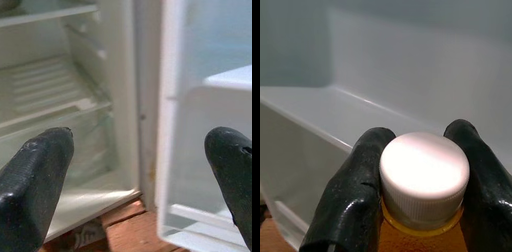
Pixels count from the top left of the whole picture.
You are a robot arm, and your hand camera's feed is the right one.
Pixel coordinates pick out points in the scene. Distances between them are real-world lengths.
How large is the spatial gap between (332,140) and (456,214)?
0.127 meters

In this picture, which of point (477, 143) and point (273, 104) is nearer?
point (477, 143)

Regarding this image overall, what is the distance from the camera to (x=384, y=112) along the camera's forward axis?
204 millimetres

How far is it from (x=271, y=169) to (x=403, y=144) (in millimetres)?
329

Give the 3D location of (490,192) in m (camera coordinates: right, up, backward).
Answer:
(0.028, -0.018, -0.056)

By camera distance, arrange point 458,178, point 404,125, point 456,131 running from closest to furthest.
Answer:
point 458,178 → point 456,131 → point 404,125

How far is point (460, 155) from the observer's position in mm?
65

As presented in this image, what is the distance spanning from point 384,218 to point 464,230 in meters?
0.026

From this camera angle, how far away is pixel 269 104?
0.223 metres

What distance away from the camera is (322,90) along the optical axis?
0.795ft

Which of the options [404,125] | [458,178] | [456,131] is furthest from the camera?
[404,125]

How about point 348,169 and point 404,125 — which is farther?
point 404,125

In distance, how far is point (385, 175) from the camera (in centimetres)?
6.3

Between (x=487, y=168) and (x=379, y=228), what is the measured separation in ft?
0.121

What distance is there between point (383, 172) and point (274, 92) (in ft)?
0.719

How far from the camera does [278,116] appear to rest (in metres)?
0.224

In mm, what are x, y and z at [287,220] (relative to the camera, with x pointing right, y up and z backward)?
(-172, -166, -389)

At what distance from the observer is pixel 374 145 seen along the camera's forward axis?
0.075 m

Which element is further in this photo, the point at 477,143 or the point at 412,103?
the point at 412,103

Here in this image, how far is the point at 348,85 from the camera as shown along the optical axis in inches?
9.11

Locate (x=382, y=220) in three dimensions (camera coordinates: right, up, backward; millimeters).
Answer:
(-1, -29, -67)

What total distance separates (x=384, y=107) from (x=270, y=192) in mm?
274

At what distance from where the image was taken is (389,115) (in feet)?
0.655
